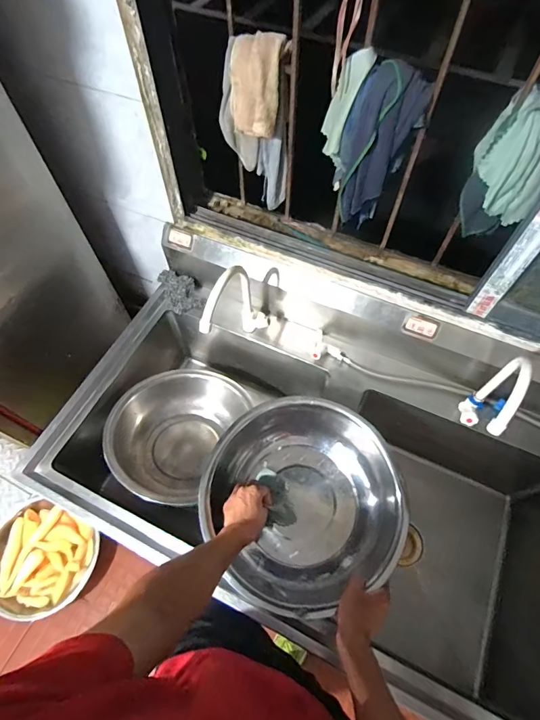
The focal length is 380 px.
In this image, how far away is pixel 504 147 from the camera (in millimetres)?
640

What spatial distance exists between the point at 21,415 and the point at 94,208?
66.9 centimetres

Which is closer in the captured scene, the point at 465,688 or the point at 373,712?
the point at 373,712

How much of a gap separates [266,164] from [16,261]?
91.2cm

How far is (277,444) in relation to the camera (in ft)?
2.740

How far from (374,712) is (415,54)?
37.92 inches

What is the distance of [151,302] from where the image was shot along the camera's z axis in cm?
108.7

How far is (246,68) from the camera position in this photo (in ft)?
2.381

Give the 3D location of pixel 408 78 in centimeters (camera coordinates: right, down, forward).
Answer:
(23.2, -47.1, 64.0)

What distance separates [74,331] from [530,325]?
1.240 m

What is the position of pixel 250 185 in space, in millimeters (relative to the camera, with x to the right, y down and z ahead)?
(-52, -452, 991)

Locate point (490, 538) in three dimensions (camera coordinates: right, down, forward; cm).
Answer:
(58.1, 46.9, 100.5)

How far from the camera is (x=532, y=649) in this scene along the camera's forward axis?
84.5 cm

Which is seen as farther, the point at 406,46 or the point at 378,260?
the point at 378,260

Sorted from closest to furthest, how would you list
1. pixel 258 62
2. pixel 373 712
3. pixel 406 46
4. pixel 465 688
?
pixel 373 712 < pixel 406 46 < pixel 258 62 < pixel 465 688

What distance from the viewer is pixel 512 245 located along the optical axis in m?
0.681

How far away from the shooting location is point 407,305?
2.866 ft

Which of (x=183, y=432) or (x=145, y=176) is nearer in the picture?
(x=145, y=176)

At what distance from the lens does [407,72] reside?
639 millimetres

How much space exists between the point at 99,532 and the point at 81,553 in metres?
0.087

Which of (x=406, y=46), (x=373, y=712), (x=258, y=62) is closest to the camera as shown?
(x=373, y=712)

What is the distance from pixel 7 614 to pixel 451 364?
166.2 centimetres

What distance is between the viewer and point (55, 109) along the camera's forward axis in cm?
88.4
